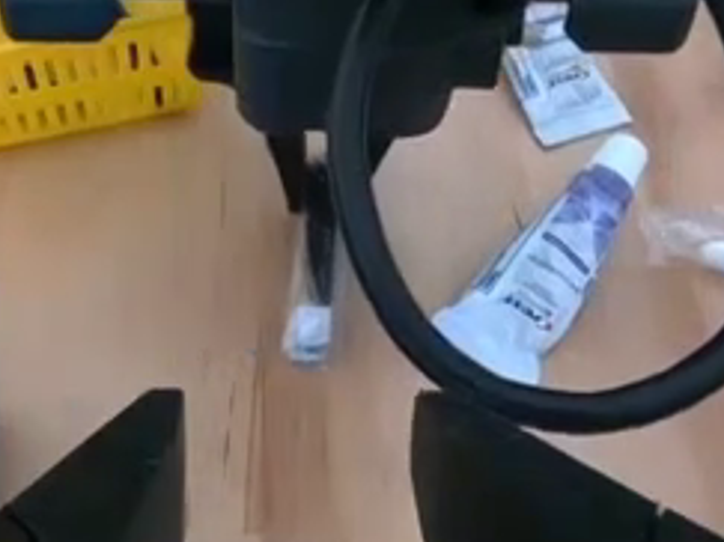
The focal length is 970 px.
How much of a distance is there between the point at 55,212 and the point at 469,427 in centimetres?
26.1

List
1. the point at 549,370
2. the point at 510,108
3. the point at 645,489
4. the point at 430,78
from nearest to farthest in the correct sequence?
1. the point at 430,78
2. the point at 645,489
3. the point at 549,370
4. the point at 510,108

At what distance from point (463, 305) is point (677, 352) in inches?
2.66

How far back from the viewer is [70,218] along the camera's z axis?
325 mm

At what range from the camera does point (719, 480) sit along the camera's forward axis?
0.944 ft

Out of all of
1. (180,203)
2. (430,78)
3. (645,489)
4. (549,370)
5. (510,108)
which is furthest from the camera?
(510,108)

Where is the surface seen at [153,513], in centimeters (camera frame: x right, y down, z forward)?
(-1.8, 2.1, 8.1)

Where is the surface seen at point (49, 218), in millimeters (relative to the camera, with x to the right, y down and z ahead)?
(-109, -18, 324)

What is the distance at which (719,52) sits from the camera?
1.299ft

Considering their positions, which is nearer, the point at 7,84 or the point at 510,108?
the point at 7,84

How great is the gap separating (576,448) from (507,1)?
141 mm

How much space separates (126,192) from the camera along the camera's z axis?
1.095ft

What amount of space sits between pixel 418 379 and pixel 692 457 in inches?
3.13

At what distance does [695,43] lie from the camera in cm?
39.9

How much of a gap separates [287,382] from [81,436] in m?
0.06

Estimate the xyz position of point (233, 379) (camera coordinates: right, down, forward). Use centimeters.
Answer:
(-4.0, 3.3, 29.3)

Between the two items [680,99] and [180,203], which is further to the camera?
[680,99]

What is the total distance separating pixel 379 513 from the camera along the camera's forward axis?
272 millimetres

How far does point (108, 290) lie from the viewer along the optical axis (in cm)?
30.9

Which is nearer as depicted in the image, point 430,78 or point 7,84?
point 430,78

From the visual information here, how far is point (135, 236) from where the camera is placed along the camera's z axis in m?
0.32

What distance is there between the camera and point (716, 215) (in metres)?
0.35

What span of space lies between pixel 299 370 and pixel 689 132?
174mm
